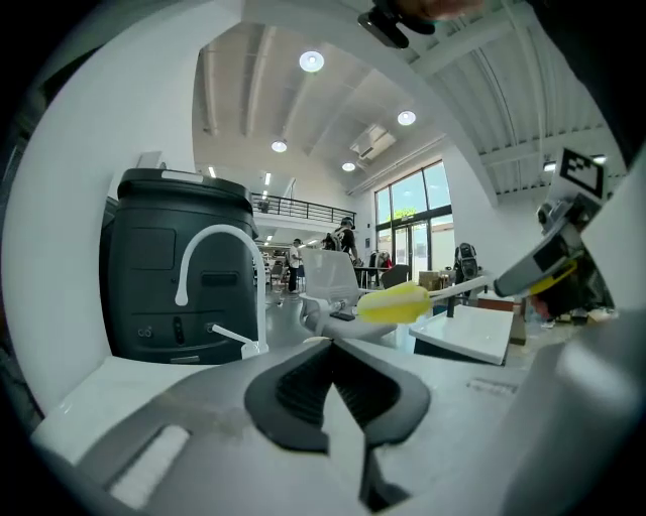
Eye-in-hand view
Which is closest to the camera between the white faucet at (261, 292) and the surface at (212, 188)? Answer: The white faucet at (261, 292) is in front.
